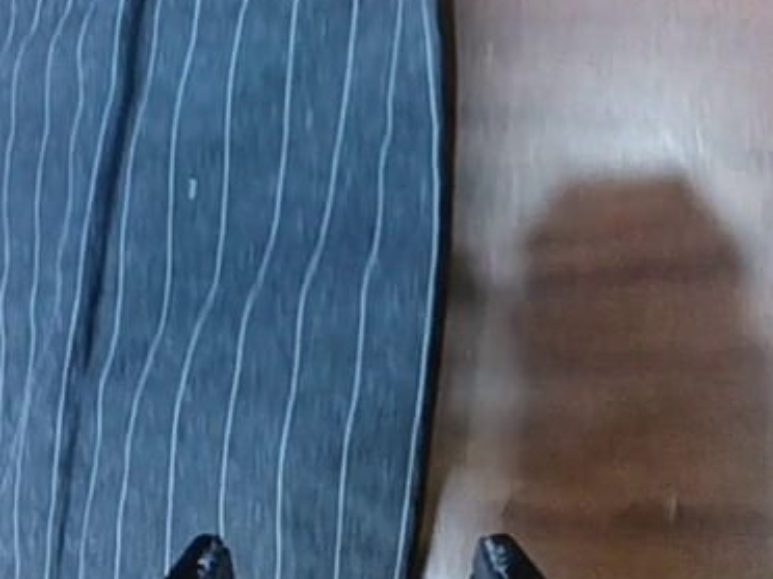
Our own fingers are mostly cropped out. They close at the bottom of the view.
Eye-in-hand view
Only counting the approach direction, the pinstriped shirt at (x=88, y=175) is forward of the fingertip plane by 0.078 metres.
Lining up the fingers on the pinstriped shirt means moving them 0.059 metres to the left and 0.031 metres up.
